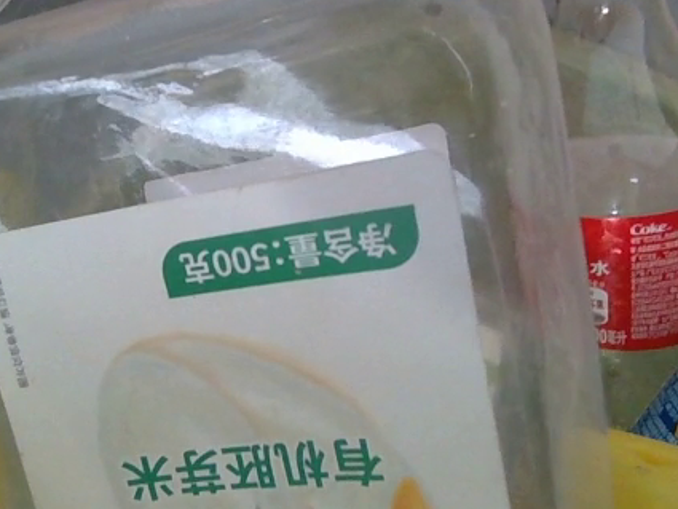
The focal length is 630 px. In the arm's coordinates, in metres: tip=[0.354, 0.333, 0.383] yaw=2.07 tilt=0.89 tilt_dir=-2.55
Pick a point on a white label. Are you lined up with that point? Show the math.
White label: pixel (241, 372)
Where the gripper would land, going straight down: (291, 451)
Error right in the image ≈ -0.003 m
Error up in the image ≈ 0.007 m
Image right, in the arm's axes = (cos(yaw), sin(yaw)) = (cos(2.07), sin(2.07)) = (-0.479, 0.878)
Image up, in the arm's axes = (-sin(yaw), cos(yaw)) = (-0.878, -0.479)
Move = error right * image right + error up * image up = -0.003 * (-0.479, 0.878) + 0.007 * (-0.878, -0.479) = (-0.005, -0.006) m
Target = tip + move = (0.354, 0.333) + (-0.005, -0.006) = (0.349, 0.327) m
Distance to move = sqrt((-0.005)^2 + (-0.006)^2) = 0.008 m
Lined up (within 0.02 m)? 0.008 < 0.02, so yes
